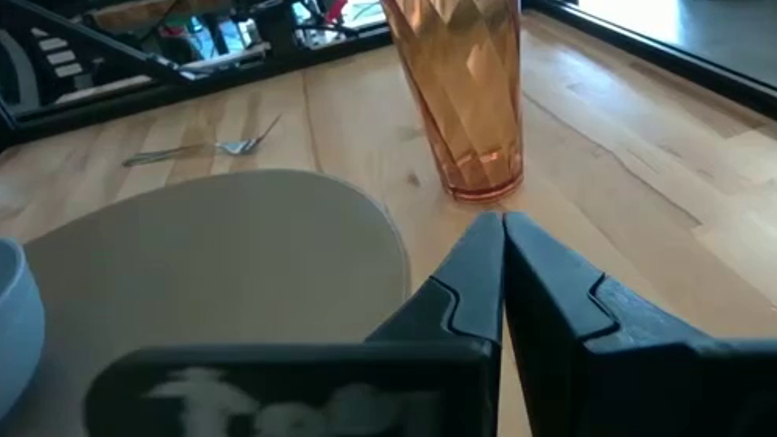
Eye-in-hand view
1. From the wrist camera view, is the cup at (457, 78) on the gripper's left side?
yes
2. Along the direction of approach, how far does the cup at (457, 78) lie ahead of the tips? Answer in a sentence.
Along the tool axis, the cup at (457, 78) sits beyond the tool tip by 9 inches.
